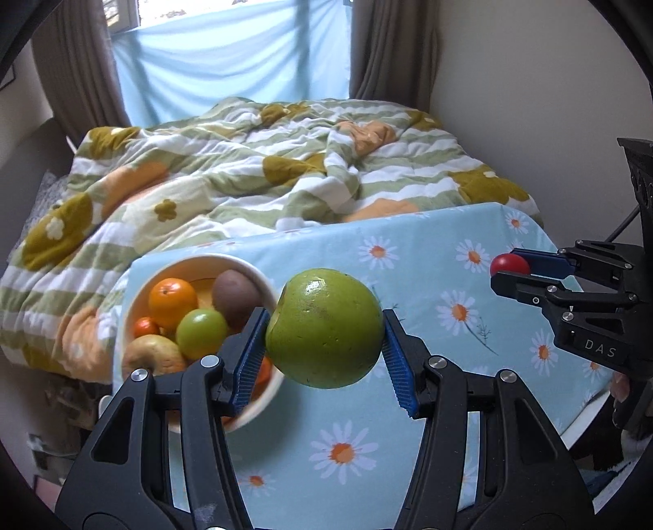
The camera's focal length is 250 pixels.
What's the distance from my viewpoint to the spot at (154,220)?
I'd estimate 0.563 m.
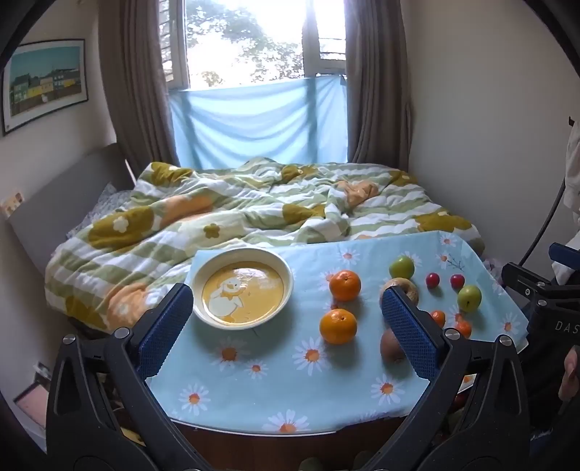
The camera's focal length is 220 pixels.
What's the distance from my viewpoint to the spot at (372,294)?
I'd estimate 0.390 m.
